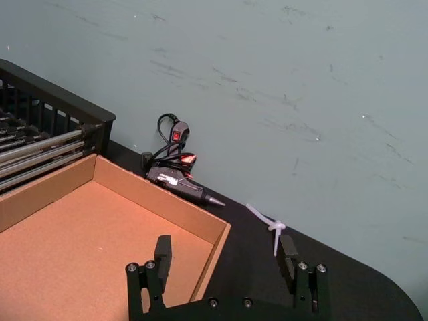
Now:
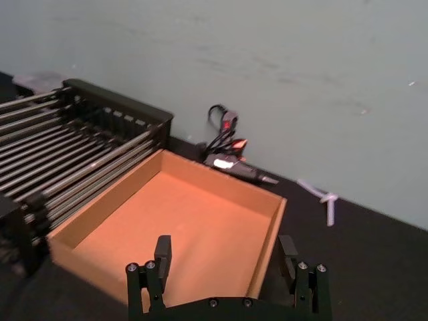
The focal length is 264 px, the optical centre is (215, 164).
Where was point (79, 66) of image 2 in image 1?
[13, 49]
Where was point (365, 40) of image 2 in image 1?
[323, 68]
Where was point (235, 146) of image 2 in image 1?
[182, 160]
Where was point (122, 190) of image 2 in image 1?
[33, 197]
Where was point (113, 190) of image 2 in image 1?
[19, 195]
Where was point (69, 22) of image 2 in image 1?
out of view
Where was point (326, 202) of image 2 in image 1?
[274, 230]
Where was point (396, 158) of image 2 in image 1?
[344, 191]
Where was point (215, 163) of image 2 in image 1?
[158, 177]
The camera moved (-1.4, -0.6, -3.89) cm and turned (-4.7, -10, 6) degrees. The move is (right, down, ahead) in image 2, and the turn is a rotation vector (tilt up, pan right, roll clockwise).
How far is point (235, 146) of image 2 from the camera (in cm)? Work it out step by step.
Match in image 1: (182, 160)
Lens distortion: small
Without the rotation = (182, 160) rotated by (4.7, 10, -6) degrees = (227, 139)
Parallax in x = 227 - 235 = -8 px, too small to triangulate
Estimated depth ≈ 43.2 cm
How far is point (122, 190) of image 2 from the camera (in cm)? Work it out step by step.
Match in image 1: (33, 197)
Lens distortion: small
Without the rotation = (33, 197) rotated by (4.7, 10, -6) degrees = (98, 188)
Parallax in x = 98 - 122 = -24 px
Pixels from centre = 98 - 215 = -117 px
Depth = (focal length * move right - pixels from centre * move ahead) / parallax = (264 * (-1.4) - (-117) * (-3.89)) / (-24) = (-369.6 - 455.13) / (-24) = -824.73 / (-24) = 34.4 cm
